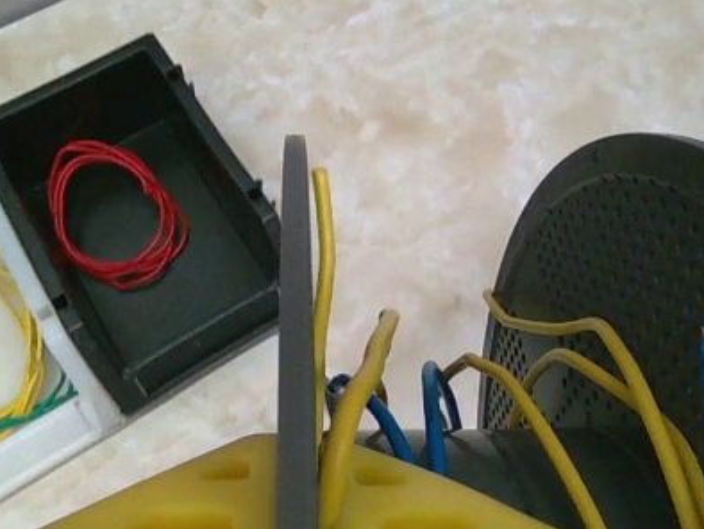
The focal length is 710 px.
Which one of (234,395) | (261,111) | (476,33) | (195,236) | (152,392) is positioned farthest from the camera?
(476,33)

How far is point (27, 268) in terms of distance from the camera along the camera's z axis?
346 mm

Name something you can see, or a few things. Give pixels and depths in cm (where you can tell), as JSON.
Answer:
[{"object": "thin yellow cable", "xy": [601, 376]}, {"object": "red wire coil", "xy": [117, 215]}, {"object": "black bin", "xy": [193, 304], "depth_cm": 42.6}]

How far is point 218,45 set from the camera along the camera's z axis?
49.1cm

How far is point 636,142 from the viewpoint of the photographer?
13.5 centimetres

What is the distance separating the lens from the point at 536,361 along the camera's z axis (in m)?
0.191

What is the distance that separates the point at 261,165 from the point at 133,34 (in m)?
0.143

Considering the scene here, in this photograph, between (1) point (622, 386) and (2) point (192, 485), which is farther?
(1) point (622, 386)

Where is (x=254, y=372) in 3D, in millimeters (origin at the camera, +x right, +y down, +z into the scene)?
(-58, 63, 416)

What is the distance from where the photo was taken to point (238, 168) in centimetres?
37.4

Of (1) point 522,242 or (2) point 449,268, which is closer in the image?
(1) point 522,242

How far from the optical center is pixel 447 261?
1.476 feet

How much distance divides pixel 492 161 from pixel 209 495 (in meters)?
0.425

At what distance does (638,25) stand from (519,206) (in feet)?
0.597

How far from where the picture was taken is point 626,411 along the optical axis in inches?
5.87

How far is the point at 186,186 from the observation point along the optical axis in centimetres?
44.9

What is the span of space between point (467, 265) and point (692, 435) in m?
0.324

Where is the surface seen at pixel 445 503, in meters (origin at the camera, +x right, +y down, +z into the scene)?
(0.010, 0.025, 0.077)
